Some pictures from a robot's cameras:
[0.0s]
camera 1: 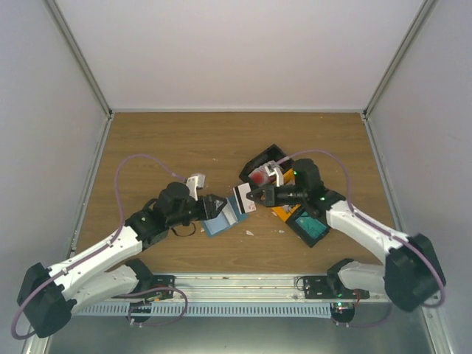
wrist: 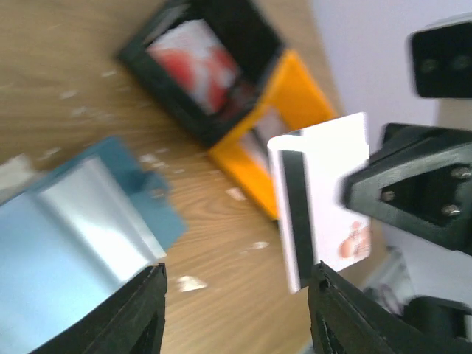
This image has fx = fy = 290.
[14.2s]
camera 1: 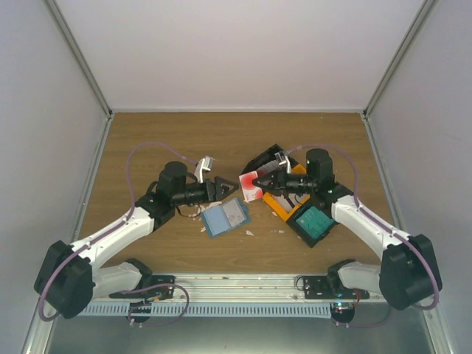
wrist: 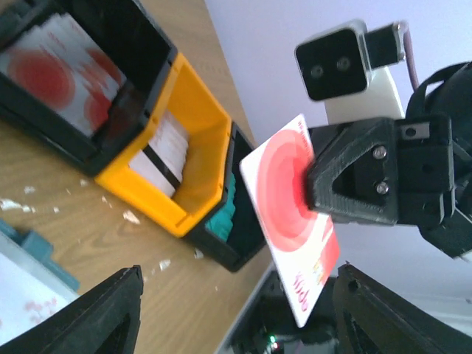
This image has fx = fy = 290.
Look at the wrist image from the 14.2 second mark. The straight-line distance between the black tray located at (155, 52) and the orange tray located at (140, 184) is 161 mm.
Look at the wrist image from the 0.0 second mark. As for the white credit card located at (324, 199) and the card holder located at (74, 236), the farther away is the card holder.
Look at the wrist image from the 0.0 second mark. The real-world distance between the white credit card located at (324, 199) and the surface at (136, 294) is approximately 108 mm.
